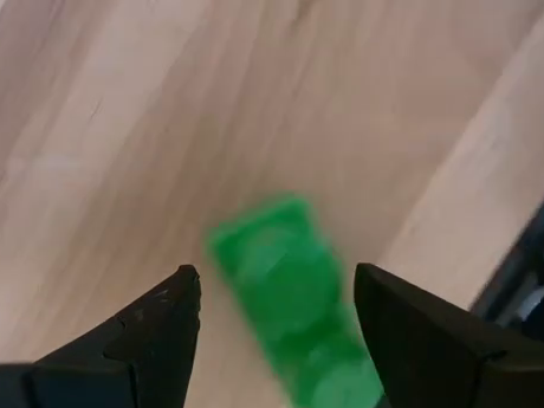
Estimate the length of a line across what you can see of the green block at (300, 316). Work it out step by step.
True span ≈ 3.0 cm
Edges: (258, 339), (341, 296)
Span in the image = √((341 − 258)² + (339 − 296)²) = 93 px
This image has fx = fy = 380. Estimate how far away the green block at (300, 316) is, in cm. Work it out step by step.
Distance from the camera = focal length × true span ÷ span in the image = 380 × 3.0 ÷ 93 = 12.3 cm
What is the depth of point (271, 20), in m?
0.122
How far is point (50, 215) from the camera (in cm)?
12.2
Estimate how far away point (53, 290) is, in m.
0.127
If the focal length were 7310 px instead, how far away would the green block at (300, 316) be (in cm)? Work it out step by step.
Distance from the camera = focal length × true span ÷ span in the image = 7310 × 3.0 ÷ 93 = 235.8 cm
